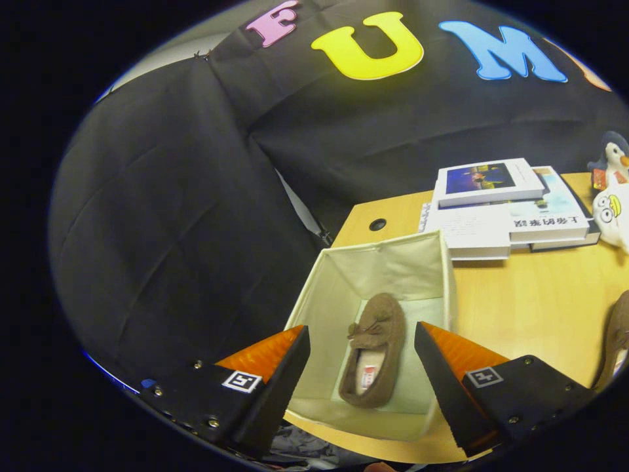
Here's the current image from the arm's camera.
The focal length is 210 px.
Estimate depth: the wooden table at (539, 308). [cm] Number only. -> 16.8
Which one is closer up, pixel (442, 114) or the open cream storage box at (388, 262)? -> open cream storage box at (388, 262)
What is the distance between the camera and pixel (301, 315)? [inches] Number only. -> 10.8
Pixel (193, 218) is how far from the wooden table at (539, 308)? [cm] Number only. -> 96.2
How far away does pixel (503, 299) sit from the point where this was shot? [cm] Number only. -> 23.0
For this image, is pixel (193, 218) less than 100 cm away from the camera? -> Yep
